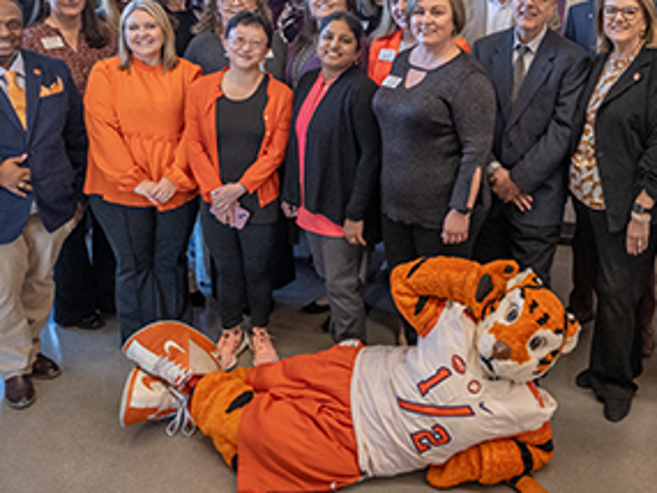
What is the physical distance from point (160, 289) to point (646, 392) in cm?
216

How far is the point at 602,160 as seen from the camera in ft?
9.97

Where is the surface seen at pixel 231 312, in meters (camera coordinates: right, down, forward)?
(-0.44, 0.30, 3.85)

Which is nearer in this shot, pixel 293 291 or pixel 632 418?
pixel 632 418

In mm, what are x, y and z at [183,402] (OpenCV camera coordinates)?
(-551, 590, 3237)

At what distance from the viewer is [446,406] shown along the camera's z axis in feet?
8.99

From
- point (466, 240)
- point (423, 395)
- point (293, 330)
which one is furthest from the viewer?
point (293, 330)

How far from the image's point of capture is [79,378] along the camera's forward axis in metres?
3.76

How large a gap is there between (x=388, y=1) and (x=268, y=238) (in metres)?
1.20

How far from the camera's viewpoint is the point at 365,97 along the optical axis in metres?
3.30

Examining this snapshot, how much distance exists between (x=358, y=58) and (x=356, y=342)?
1176 millimetres

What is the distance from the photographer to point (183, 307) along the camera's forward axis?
3.80 metres

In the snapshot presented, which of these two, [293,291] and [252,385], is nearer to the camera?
[252,385]

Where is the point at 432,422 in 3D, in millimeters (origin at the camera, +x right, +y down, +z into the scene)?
(344, 580, 2777)

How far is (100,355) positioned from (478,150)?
6.69ft

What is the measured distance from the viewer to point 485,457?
9.29 feet

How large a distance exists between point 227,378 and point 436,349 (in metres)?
0.85

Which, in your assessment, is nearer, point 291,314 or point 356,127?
point 356,127

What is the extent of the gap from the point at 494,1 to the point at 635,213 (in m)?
1.58

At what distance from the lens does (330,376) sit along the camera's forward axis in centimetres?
303

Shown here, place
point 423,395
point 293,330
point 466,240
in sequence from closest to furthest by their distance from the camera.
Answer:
point 423,395 → point 466,240 → point 293,330

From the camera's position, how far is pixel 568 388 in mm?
3585

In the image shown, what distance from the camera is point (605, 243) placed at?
3.16 meters
